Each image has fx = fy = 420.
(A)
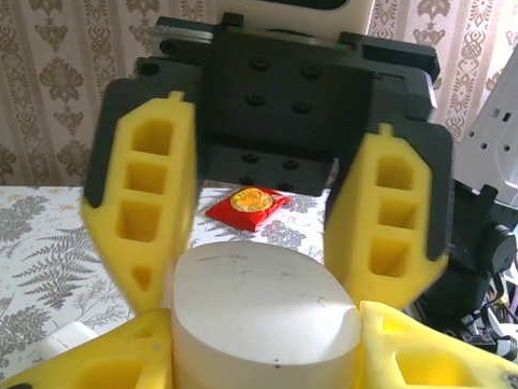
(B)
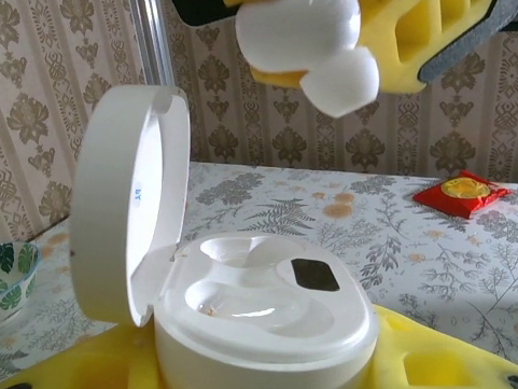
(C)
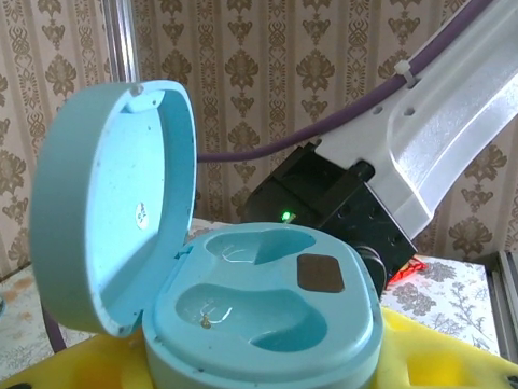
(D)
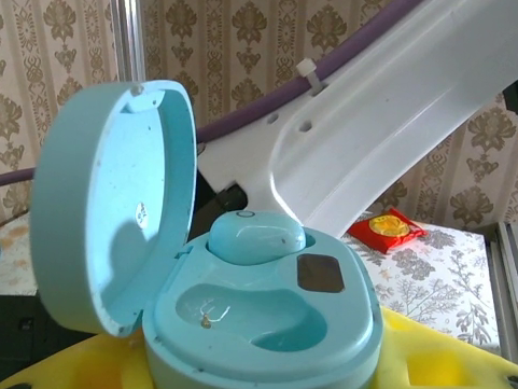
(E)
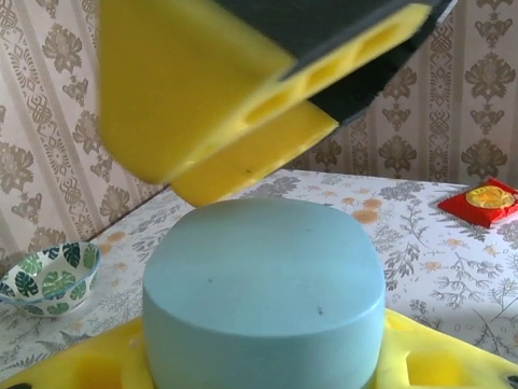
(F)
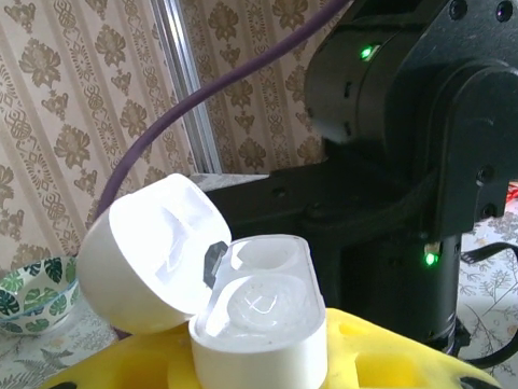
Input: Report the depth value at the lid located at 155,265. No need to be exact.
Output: 6 centimetres
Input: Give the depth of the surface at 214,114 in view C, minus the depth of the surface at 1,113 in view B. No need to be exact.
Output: 27 centimetres
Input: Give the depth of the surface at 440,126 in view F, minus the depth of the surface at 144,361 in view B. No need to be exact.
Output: 6 centimetres
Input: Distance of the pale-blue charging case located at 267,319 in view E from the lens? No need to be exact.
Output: 6 centimetres
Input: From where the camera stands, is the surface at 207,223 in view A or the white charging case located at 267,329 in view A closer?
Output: the white charging case located at 267,329 in view A
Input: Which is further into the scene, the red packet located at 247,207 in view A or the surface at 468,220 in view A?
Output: the red packet located at 247,207 in view A
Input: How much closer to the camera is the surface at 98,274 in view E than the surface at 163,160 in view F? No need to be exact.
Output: 26 centimetres
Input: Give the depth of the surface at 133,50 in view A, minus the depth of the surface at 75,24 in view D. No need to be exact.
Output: -10 centimetres
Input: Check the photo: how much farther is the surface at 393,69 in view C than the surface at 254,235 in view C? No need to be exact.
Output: 58 centimetres
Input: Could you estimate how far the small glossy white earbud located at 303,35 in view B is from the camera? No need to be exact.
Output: 7 centimetres
